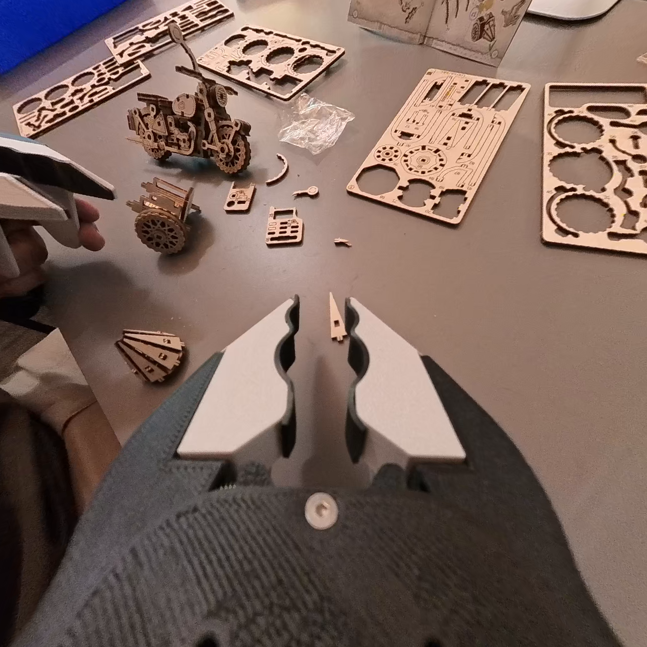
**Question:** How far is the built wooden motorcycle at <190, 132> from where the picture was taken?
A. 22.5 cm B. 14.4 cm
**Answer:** A

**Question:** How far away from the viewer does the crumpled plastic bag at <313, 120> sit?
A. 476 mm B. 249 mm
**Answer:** B

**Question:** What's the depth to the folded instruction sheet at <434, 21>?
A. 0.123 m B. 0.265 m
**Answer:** B

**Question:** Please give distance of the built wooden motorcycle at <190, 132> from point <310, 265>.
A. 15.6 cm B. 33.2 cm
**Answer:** A

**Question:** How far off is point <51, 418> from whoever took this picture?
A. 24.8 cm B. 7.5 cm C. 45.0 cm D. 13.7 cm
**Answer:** A

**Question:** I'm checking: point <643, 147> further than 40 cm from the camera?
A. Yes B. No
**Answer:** B

